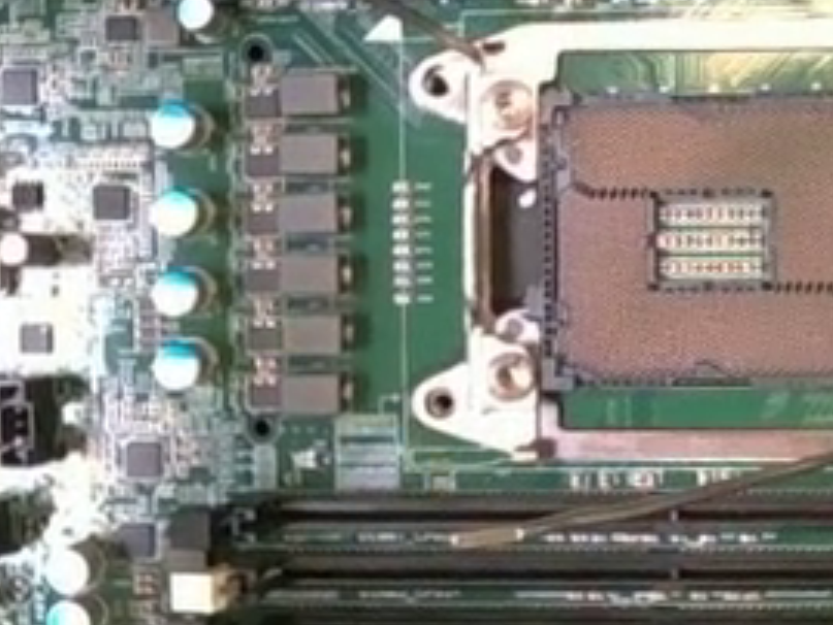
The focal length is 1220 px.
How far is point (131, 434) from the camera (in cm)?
21.9
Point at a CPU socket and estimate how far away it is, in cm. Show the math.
Pixel: (689, 239)
Endpoints: (710, 20), (710, 456)
Apparent span = 456 - 20 = 436 px
Physical span: about 7.6 cm
Distance = focal length * physical span / apparent span = 1220 * 7.6 / 436 = 21.3 cm
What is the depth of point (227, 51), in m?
0.217
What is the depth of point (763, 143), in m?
0.211
